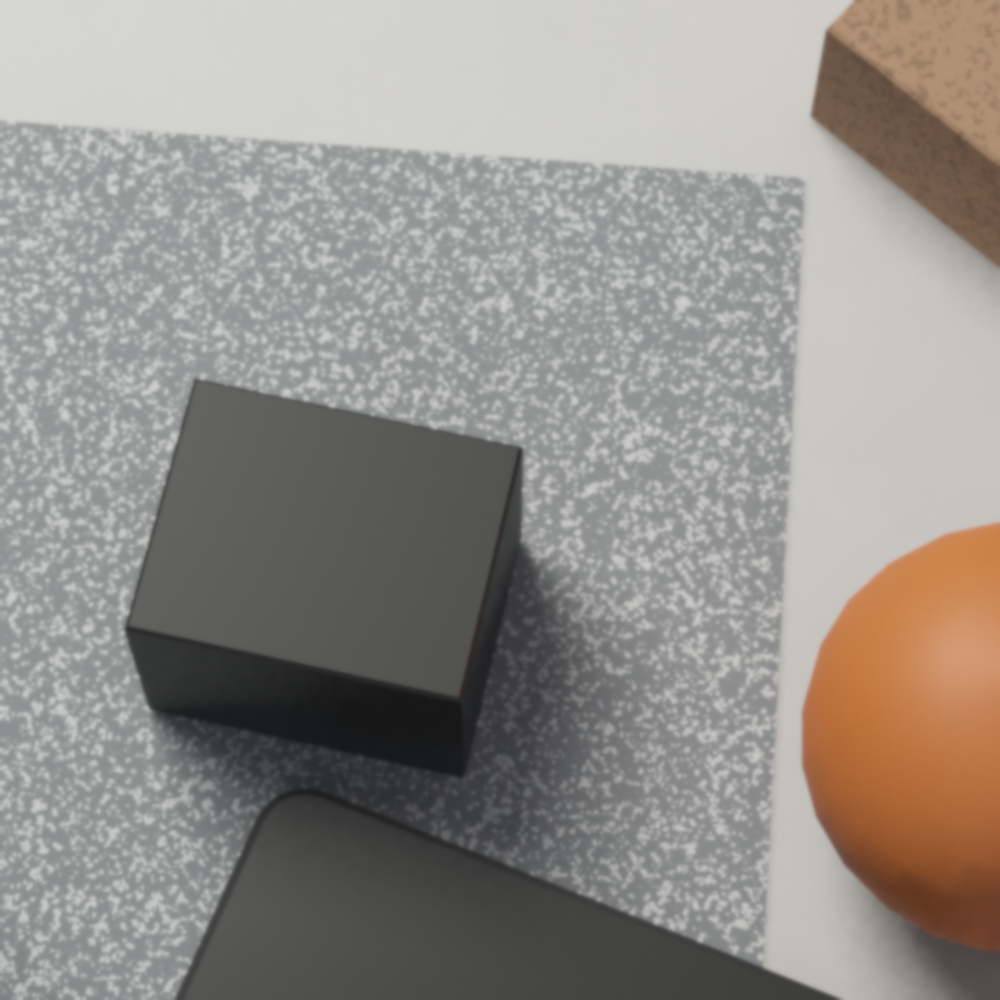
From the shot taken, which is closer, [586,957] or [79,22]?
[586,957]

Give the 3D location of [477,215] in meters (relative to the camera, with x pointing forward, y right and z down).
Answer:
(0.754, -0.005, -0.061)

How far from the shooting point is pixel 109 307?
0.746m

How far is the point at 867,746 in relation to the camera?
0.647 m

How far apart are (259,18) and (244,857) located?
19.3 cm

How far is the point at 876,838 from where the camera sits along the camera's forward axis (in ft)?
2.132

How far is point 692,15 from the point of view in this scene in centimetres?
77.2

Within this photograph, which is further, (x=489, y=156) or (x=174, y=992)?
(x=489, y=156)

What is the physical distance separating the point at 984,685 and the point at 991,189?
131 mm

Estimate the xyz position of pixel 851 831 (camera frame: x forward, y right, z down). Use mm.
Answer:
(656, 66, 62)

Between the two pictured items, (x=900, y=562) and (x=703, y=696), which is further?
(x=703, y=696)

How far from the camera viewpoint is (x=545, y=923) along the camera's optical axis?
690 millimetres

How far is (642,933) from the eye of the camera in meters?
0.689

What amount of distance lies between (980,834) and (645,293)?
16.2 cm

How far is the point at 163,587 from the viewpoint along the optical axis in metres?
0.668

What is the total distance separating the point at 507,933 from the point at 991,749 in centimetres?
11.1

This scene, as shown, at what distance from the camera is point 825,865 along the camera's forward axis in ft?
2.307

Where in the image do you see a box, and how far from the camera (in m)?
(327, 577), 0.669 m
